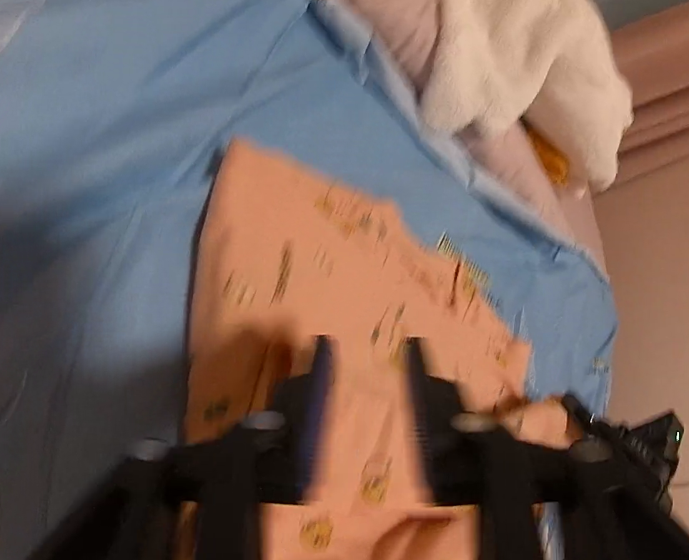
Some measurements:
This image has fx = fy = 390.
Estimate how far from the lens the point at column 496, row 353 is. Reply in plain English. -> The distance between the lens and the point at column 496, row 353 is 34.4 centimetres.
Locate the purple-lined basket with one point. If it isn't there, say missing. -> missing
